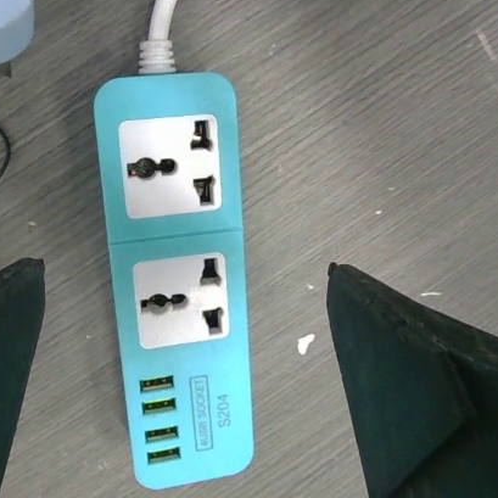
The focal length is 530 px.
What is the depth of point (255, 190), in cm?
22.1
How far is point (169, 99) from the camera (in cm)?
17.6
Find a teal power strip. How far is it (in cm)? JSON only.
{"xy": [162, 115], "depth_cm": 17.7}
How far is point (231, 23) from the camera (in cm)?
20.4
